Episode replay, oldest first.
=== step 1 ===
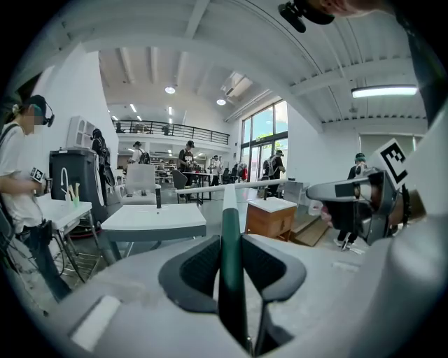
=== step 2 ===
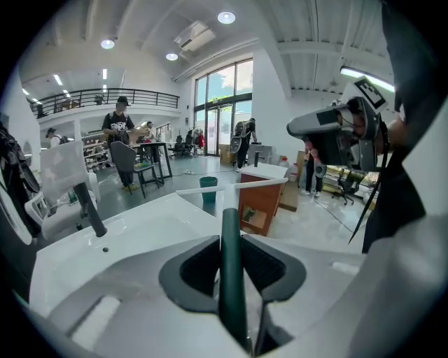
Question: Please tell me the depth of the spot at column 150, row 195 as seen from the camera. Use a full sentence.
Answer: In this image, the depth of the spot at column 150, row 195 is roughly 1.35m.

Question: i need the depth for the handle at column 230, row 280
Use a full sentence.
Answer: The handle at column 230, row 280 appears at a camera distance of 0.07m.

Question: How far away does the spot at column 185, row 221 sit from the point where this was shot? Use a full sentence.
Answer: By my estimate, the spot at column 185, row 221 is 0.33m from the camera.

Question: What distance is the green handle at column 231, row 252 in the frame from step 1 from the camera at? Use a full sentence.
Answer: The distance between the camera and the green handle at column 231, row 252 in the frame from step 1 comes out to 0.09m.

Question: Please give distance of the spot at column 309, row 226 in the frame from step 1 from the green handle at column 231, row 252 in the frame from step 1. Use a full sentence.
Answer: The straight-line distance between the spot at column 309, row 226 in the frame from step 1 and the green handle at column 231, row 252 in the frame from step 1 is 2.60m.

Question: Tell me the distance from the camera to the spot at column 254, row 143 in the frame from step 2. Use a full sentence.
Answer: The camera sees the spot at column 254, row 143 in the frame from step 2 at a depth of 2.99m.

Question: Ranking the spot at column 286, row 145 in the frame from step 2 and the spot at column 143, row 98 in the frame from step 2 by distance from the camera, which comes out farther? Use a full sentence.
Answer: Measured from the camera, the farther of the spot at column 286, row 145 in the frame from step 2 and the spot at column 143, row 98 in the frame from step 2 is the spot at column 143, row 98 in the frame from step 2.

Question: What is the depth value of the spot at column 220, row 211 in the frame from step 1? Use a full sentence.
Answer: The distance from the camera to the spot at column 220, row 211 in the frame from step 1 is 2.16m.

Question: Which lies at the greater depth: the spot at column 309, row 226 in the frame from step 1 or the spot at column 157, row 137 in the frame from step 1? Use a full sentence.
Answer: Looking at the spot at column 309, row 226 in the frame from step 1 and the spot at column 157, row 137 in the frame from step 1, the one further back is the spot at column 157, row 137 in the frame from step 1.

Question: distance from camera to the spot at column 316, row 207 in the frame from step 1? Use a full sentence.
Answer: The scene depth at the spot at column 316, row 207 in the frame from step 1 is 2.18m.

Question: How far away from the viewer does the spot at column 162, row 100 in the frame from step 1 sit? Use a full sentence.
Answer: The z-distance from the camera to the spot at column 162, row 100 in the frame from step 1 is 4.66m.

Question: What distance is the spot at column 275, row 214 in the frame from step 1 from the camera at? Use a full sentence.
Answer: The distance between the camera and the spot at column 275, row 214 in the frame from step 1 comes out to 1.05m.

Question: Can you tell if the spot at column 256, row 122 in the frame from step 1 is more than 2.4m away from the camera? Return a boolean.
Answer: True

